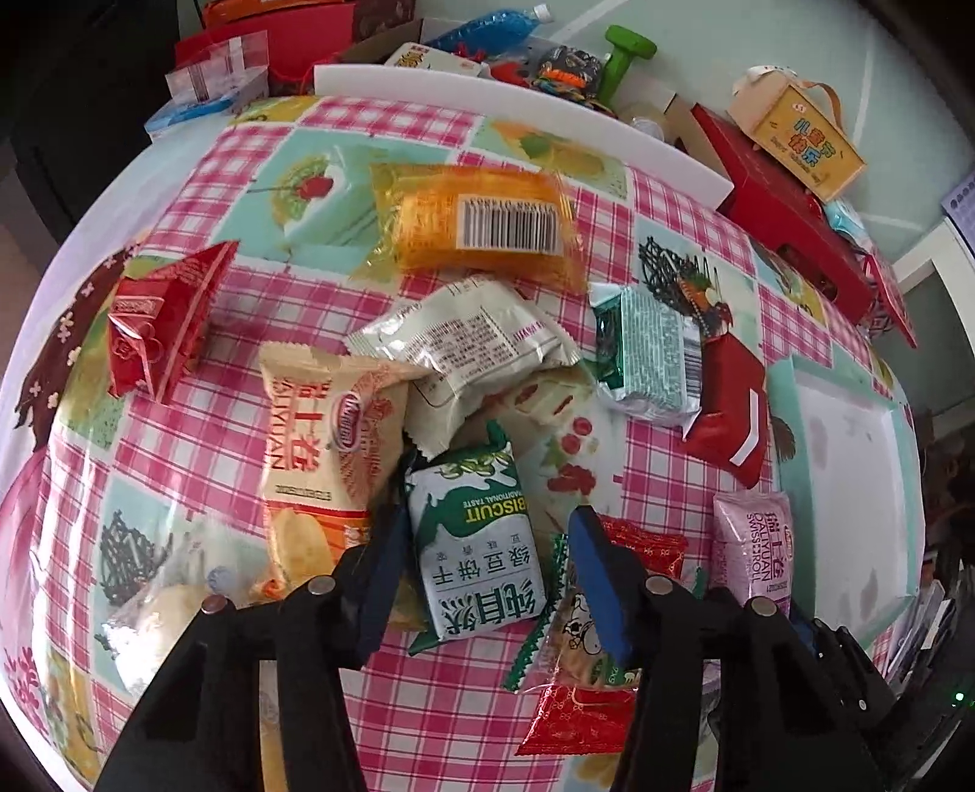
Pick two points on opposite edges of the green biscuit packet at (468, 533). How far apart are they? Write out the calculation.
Physical size ≈ 4.0 cm
Edges: (414, 545), (529, 521)
Size in pixels = √((529 − 414)² + (545 − 521)²) = 117 px
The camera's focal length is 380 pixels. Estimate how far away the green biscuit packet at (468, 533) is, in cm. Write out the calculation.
Distance = focal length × physical size / size in pixels = 380 × 4.0 / 117 = 13.0 cm
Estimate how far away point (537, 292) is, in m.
0.189
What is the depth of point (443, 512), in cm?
11.9
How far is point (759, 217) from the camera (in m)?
0.297
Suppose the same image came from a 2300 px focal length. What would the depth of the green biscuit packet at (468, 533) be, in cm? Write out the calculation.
Distance = focal length × physical size / size in pixels = 2300 × 4.0 / 117 = 78.6 cm
